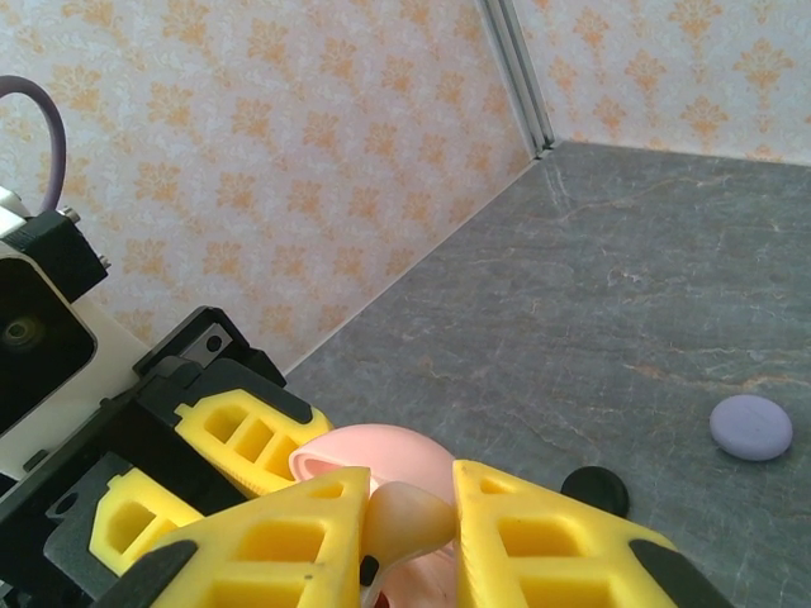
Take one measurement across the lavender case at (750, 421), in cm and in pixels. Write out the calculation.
Physical span ≈ 4.7 cm
Opposite edges: (750, 395), (750, 460)
Apparent span = 460 − 395 = 65 px
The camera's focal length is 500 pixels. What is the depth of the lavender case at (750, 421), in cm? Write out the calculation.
Distance = focal length × physical span / apparent span = 500 × 4.7 / 65 = 36.2 cm
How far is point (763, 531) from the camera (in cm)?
31.8
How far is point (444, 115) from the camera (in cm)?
77.7
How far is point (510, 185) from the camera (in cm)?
78.4
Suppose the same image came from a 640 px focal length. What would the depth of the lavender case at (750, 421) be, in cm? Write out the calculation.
Distance = focal length × physical span / apparent span = 640 × 4.7 / 65 = 46.3 cm
